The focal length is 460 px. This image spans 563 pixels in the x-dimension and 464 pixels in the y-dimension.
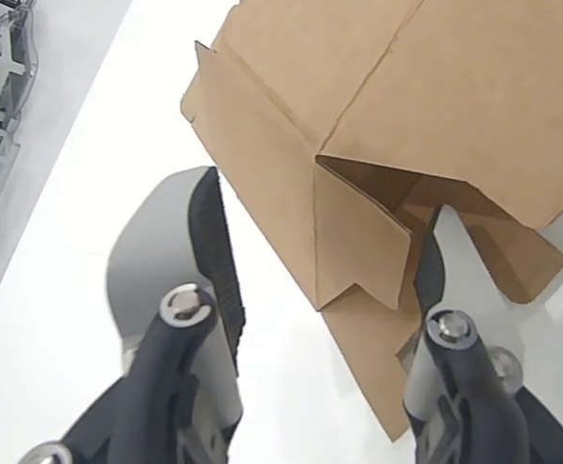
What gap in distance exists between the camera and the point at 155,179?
324 mm

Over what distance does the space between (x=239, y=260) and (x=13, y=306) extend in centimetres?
39.2

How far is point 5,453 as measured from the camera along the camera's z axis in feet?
1.502

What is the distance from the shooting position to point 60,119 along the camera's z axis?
270.1cm

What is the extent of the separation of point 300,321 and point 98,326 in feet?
0.708

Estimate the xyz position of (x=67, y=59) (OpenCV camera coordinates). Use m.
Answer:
(-1.303, -1.047, 2.774)

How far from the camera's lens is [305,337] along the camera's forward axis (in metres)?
0.199

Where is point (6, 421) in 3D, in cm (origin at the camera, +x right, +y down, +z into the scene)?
(-27.9, 19.2, 47.3)

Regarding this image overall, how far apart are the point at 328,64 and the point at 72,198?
371 millimetres

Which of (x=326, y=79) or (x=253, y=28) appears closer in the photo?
(x=326, y=79)

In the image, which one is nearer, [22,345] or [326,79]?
[326,79]

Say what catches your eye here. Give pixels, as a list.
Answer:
- carton [446,59]

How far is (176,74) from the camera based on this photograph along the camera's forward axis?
324 mm

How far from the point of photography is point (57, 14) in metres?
3.078

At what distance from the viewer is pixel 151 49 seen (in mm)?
359

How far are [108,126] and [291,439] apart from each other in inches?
12.21

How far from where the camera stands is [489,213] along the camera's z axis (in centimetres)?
14.1
